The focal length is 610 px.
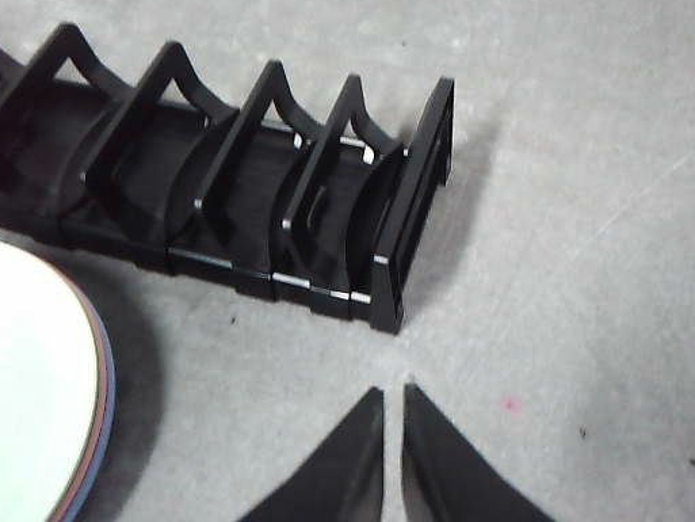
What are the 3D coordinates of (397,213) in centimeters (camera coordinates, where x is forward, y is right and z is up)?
(28.2, 2.3, 2.2)

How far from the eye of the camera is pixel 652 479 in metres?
0.283

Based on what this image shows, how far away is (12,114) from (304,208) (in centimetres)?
18.3

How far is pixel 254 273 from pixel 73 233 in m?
0.112

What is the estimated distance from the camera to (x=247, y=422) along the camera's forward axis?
321 millimetres

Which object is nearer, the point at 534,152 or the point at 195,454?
the point at 195,454

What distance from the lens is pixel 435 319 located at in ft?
1.109

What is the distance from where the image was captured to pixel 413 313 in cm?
34.1

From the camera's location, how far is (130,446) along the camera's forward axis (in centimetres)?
32.2

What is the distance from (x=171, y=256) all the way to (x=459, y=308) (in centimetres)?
16.6

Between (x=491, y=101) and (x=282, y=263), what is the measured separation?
189mm

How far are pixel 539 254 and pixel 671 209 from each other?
0.086 meters

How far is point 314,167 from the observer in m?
0.302

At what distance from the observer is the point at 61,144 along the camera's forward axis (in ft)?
1.303

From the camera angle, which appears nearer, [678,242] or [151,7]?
[678,242]

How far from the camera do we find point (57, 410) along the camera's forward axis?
1.062ft

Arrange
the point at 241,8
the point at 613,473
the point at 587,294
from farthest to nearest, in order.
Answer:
the point at 241,8, the point at 587,294, the point at 613,473

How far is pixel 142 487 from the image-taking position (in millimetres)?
311

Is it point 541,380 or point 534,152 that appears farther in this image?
point 534,152

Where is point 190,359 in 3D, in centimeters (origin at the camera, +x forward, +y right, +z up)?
(34.2, -8.6, -5.4)

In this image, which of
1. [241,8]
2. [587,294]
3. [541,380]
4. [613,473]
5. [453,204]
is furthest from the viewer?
[241,8]

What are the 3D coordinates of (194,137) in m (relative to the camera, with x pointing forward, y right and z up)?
(0.391, -0.095, 0.077)

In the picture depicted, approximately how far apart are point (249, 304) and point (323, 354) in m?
0.054
